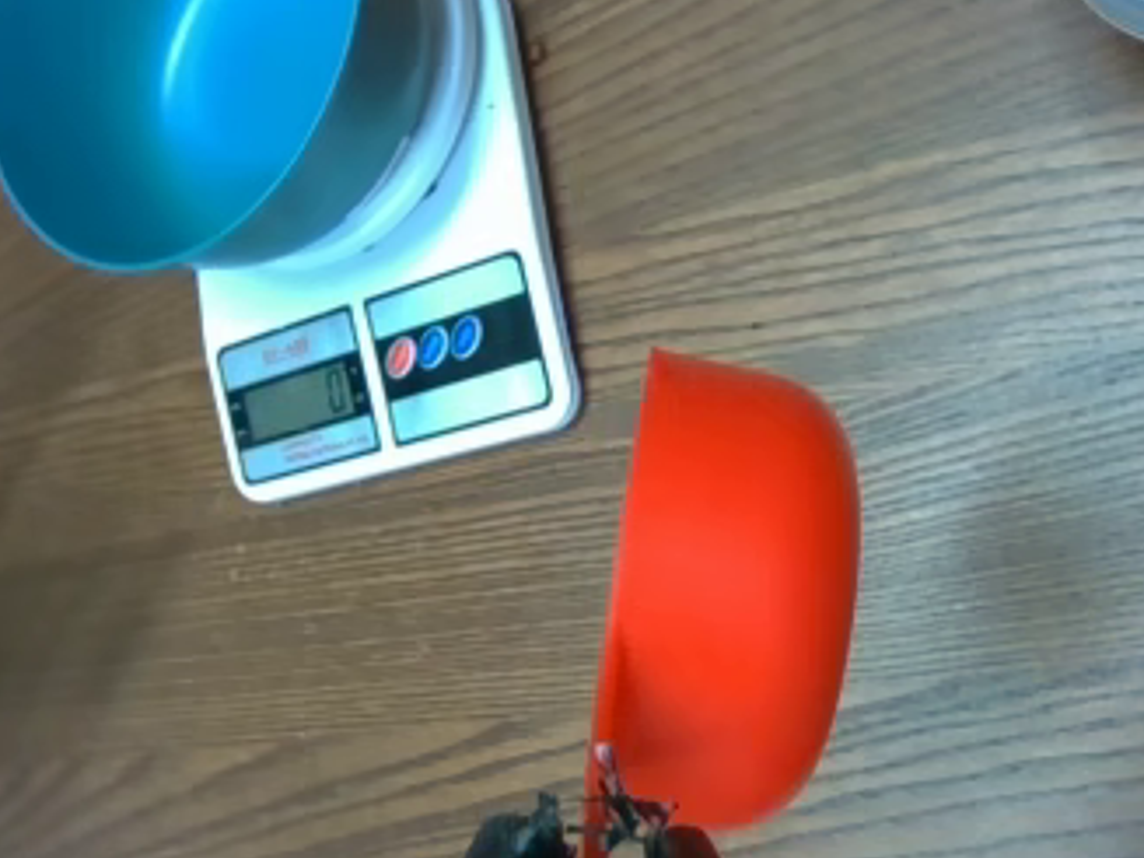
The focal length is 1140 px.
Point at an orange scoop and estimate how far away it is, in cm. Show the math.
Pixel: (736, 548)
Edges: (613, 579), (852, 616)
Size in the image = sqrt((852 - 613)^2 + (616 - 579)^2) = 242 px
True size: about 2.7 cm
Distance = focal length * true size / size in the image = 1140 * 2.7 / 242 = 12.7 cm
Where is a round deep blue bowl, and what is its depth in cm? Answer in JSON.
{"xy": [201, 29], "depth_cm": 43.1}
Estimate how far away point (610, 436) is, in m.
0.40
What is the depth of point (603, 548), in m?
0.40
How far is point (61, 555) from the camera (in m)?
0.51
